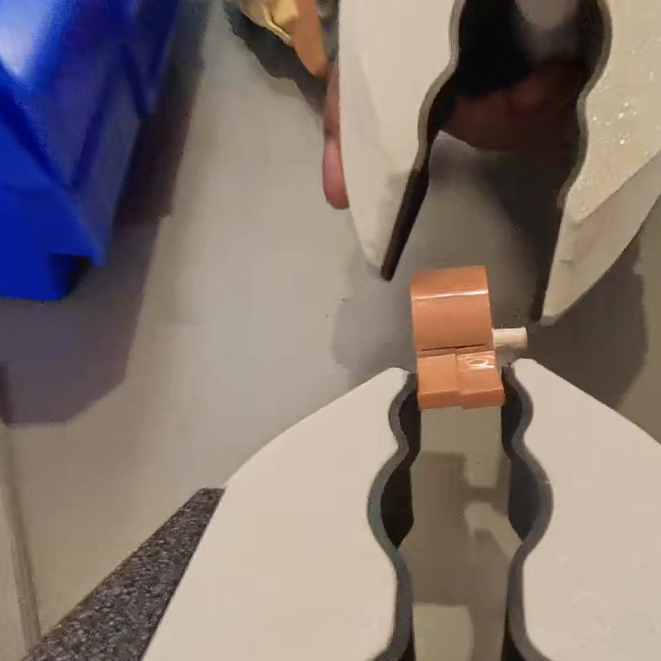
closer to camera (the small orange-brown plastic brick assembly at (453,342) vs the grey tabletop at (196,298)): the small orange-brown plastic brick assembly
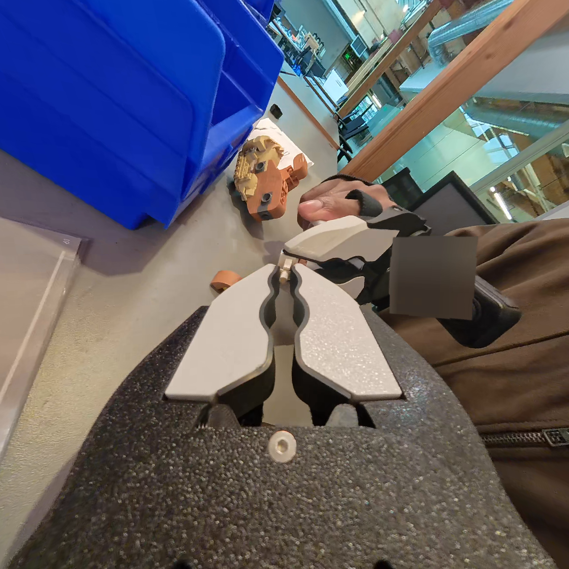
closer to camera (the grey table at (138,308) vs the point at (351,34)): the grey table at (138,308)
